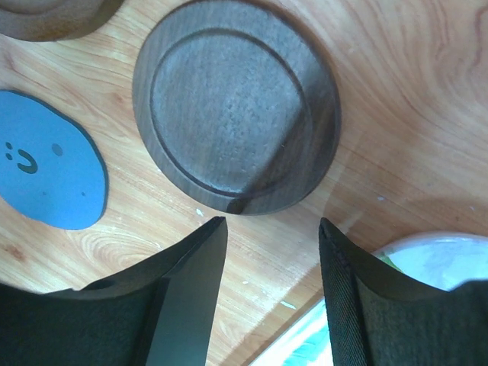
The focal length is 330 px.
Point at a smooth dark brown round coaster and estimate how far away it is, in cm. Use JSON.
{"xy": [237, 99], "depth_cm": 13.1}
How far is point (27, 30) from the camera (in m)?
0.134
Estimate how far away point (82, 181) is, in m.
0.177
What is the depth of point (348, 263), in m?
0.089
